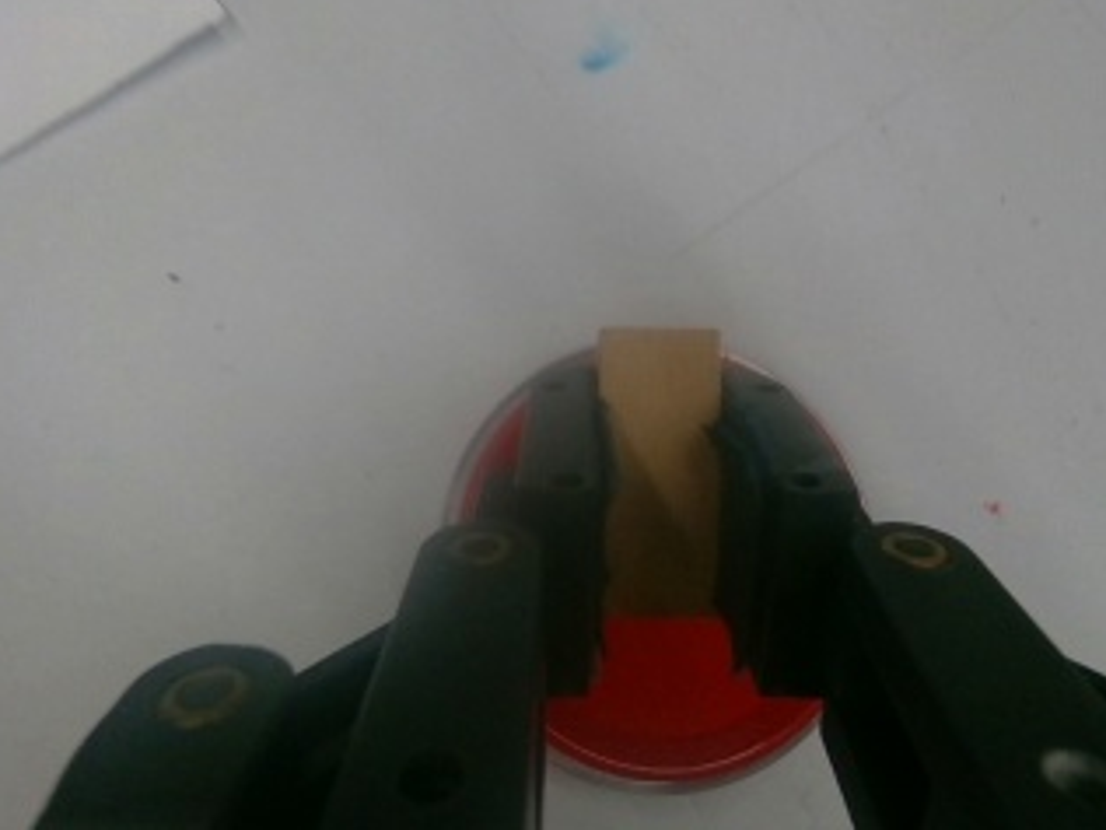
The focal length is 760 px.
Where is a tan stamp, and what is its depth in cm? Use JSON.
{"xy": [656, 450], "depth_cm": 9.8}
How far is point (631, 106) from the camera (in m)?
0.165
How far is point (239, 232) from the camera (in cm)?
14.5
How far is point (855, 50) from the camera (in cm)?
17.8
